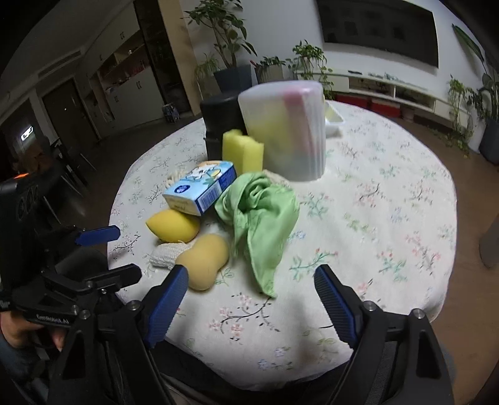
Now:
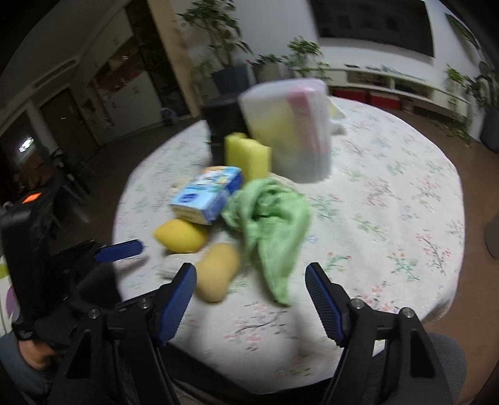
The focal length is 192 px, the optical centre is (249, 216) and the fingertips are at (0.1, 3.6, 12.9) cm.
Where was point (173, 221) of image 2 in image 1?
[166, 211]
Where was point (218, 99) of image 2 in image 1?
[217, 97]
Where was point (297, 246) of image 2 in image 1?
[284, 239]
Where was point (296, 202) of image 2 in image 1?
[284, 196]
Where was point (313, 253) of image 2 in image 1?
[301, 248]
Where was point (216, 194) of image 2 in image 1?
[208, 186]
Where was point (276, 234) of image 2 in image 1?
[263, 226]
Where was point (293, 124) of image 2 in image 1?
[287, 123]
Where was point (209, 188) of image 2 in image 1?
[202, 180]
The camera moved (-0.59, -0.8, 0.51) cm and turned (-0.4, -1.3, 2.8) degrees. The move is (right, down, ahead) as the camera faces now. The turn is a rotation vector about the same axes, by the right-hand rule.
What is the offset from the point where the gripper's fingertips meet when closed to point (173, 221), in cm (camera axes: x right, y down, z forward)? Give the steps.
Match in image 1: (166, 211)
Lens distortion: small
With the camera's turn undone = (166, 211) rotated by (0.4, 1.3, -2.8) degrees = (171, 214)
Disparity in y = 214 − 221 = -7 px, too small to triangulate
Depth ≈ 20.0 cm
Right of the camera ≈ -8.4 cm
Down from the camera ≈ 0.6 cm
Offset = (right, down, depth) − fingertips = (-8.4, 0.6, 20.0) − (0.1, 3.6, 12.9) = (-8.5, -3.0, 7.1) cm
Would the fingertips close on that exact spot? no
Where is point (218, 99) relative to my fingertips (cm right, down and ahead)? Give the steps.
Match in image 1: (217, 97)
Lens distortion: too large to triangulate
Depth ≈ 24.2 cm
Right of the camera ≈ -4.6 cm
Down from the camera ≈ -17.2 cm
Offset = (right, down, depth) − fingertips = (-4.6, -17.2, 24.2) − (0.1, 3.6, 12.9) = (-4.7, -20.8, 11.3) cm
Would the fingertips close on that exact spot? no
